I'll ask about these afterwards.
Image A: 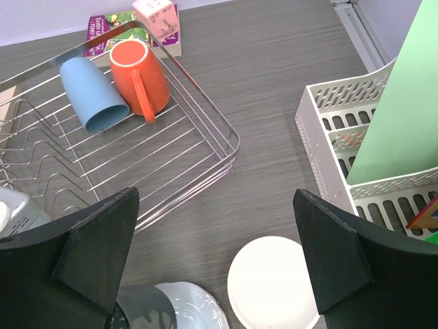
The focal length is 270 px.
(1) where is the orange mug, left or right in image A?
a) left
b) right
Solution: a
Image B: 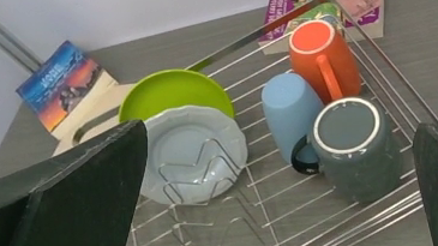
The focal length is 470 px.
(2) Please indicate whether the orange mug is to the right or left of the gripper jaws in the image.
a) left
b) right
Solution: b
